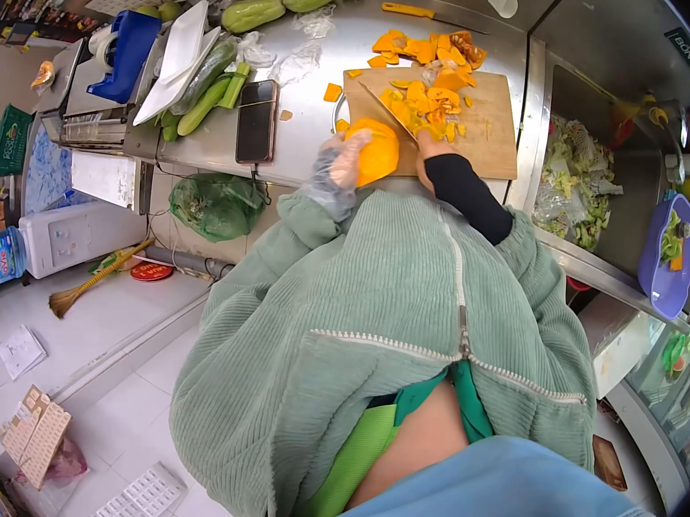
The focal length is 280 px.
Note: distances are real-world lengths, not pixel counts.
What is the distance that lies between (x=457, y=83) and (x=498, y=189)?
19.8 cm

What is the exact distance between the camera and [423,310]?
0.666 feet

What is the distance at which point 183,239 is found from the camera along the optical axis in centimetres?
155.1

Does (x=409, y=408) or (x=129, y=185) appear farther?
(x=129, y=185)

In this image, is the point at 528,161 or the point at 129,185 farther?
the point at 129,185

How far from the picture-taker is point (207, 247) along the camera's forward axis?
163.8cm

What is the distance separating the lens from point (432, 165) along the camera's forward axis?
0.35m

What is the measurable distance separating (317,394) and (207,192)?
1367 mm

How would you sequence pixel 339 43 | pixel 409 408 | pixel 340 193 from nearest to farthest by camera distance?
pixel 409 408 → pixel 340 193 → pixel 339 43

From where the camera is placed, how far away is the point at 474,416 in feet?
0.50

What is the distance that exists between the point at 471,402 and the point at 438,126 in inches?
15.55

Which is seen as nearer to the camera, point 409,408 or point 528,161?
point 409,408

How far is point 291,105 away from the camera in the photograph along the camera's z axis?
45.1cm

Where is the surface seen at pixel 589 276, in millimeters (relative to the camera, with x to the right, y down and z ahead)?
(558, 41, 440)

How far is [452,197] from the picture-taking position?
357 mm

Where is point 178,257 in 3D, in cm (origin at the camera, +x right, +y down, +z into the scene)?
(-105.8, -0.4, 152.9)

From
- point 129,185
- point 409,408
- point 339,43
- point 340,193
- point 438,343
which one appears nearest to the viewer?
point 409,408

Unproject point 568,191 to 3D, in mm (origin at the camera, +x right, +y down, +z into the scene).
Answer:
(644, -191, 584)

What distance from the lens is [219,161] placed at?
19.48 inches

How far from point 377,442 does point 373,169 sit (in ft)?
1.10

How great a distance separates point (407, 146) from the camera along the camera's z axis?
0.42 meters

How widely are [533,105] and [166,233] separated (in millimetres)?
1990

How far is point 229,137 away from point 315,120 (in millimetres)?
178
